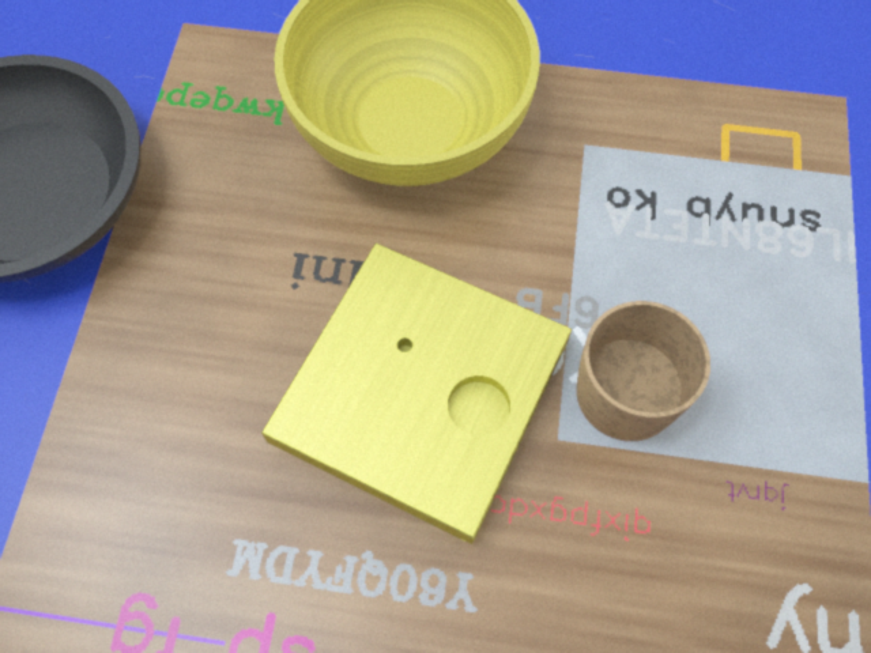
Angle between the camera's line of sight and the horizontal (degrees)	66
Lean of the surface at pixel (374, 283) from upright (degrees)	90
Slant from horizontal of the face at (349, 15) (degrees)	65
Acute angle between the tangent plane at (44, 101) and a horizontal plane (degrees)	46
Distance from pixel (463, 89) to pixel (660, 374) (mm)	147
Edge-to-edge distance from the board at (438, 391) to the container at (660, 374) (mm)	8
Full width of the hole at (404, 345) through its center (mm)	6
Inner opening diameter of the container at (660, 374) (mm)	39
